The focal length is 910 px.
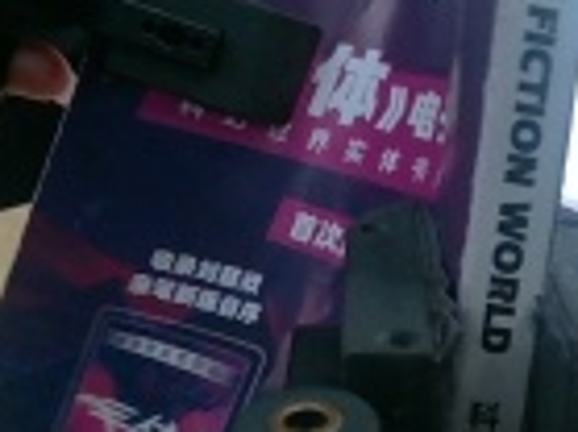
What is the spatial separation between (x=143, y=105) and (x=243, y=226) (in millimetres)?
34

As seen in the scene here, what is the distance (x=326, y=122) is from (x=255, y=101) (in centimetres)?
1.8

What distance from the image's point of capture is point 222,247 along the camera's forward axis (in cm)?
20.0

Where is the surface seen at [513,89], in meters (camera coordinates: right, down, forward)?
(0.018, -0.010, 0.071)

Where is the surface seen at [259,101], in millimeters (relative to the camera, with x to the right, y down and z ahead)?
(-6, -24, 192)

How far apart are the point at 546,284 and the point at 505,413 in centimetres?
1.2

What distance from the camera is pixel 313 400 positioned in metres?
0.072

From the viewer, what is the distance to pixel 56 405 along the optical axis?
19.6 centimetres

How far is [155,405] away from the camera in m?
0.195

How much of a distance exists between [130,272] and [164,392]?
27 mm

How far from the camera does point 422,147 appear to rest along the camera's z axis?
0.649 ft

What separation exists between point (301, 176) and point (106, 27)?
5.1 cm

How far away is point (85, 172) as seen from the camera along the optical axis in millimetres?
203

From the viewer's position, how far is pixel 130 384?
7.67 inches

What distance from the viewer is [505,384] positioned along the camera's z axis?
0.077 meters

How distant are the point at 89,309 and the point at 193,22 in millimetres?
64

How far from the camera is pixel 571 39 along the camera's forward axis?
71 millimetres

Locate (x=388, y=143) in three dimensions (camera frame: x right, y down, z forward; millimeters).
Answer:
(22, -16, 199)
